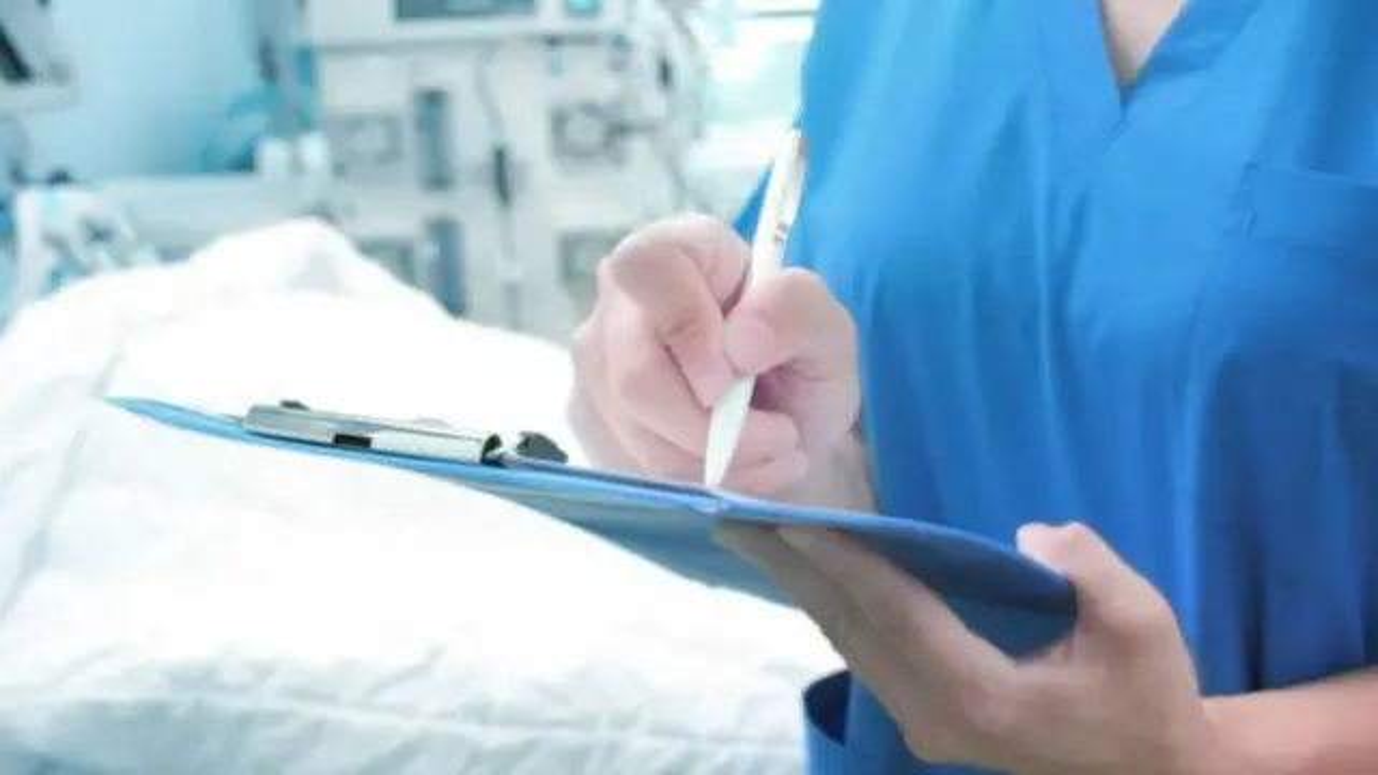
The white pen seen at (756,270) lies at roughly 107.6 centimeters from the camera.
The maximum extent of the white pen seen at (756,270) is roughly 14.1 centimeters.
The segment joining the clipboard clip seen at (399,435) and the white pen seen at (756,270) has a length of 19.8 centimeters.
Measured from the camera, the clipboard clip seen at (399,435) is 93.4 centimeters away.
